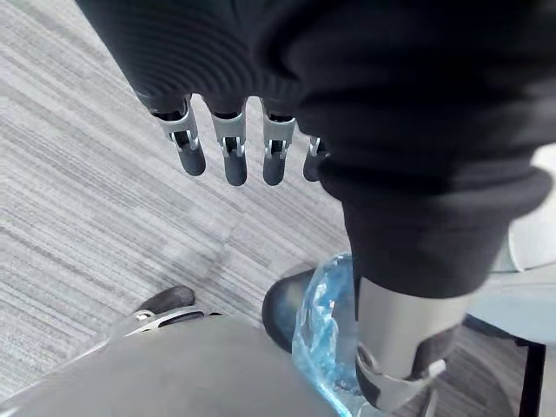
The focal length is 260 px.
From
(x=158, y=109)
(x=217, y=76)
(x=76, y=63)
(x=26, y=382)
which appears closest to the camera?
(x=217, y=76)

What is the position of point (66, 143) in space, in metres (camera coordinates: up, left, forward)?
(0.141, 0.427, 0.517)

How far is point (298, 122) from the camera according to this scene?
0.071 m

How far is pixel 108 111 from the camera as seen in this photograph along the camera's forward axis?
0.556m

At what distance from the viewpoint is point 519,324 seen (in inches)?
22.78

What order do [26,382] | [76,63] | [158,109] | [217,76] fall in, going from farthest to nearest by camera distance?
[76,63]
[26,382]
[158,109]
[217,76]

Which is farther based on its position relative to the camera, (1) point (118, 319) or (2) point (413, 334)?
(1) point (118, 319)

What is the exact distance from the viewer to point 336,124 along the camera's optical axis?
57 millimetres

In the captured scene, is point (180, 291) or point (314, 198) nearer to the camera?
point (180, 291)

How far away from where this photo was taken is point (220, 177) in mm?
620

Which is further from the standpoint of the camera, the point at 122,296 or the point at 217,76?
the point at 122,296

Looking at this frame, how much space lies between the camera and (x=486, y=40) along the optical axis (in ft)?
0.114

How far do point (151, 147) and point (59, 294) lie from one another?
32.7 centimetres

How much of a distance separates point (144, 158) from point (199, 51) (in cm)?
58.2

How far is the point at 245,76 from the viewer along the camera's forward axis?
6.5 cm

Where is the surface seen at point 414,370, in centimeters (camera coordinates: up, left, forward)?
(-5.9, -5.0, 10.1)

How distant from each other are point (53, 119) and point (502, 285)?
935mm

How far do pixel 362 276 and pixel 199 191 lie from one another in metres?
0.560

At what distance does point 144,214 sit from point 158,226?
1.44 inches

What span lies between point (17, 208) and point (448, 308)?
0.658 m

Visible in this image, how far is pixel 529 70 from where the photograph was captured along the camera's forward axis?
37mm

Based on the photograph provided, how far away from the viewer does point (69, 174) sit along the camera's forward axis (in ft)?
1.670

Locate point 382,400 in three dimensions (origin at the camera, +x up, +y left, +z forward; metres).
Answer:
(-0.084, -0.045, 0.119)
